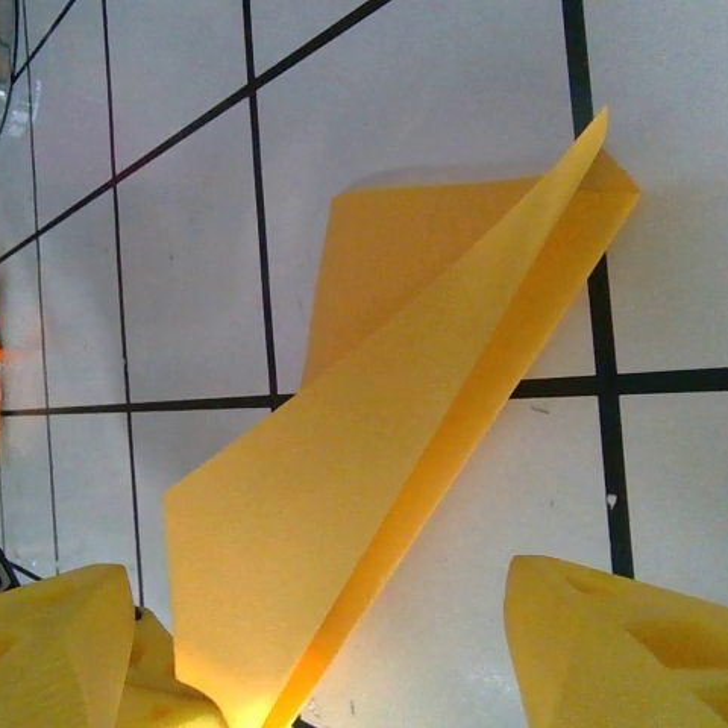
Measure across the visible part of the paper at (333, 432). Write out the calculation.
Physical size: about 13.1 cm
Opposite edges: (177, 670), (499, 182)
Size in the image = sqrt((499 - 177)^2 + (670 - 182)^2) = 585 px
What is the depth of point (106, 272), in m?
0.272
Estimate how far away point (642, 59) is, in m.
0.107
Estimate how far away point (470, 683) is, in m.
0.138
